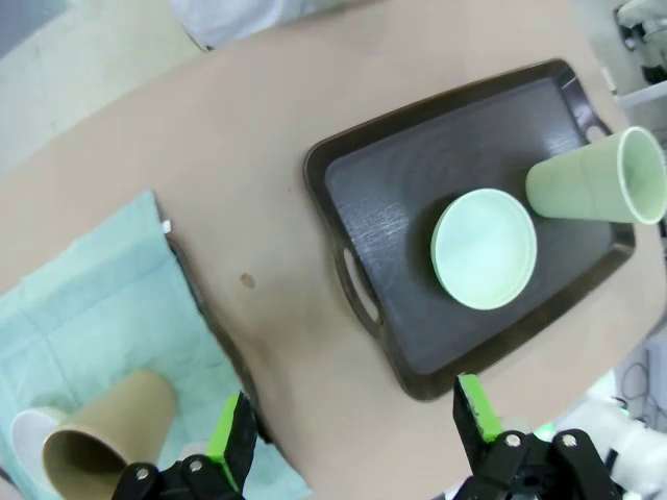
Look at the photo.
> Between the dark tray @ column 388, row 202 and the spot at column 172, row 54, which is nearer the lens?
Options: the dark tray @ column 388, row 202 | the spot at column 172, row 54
the dark tray @ column 388, row 202
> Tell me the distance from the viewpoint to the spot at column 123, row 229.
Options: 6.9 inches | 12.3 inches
12.3 inches
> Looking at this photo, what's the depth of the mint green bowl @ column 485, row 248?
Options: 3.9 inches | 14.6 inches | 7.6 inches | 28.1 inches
14.6 inches
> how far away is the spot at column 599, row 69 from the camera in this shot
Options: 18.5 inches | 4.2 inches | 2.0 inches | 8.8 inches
18.5 inches
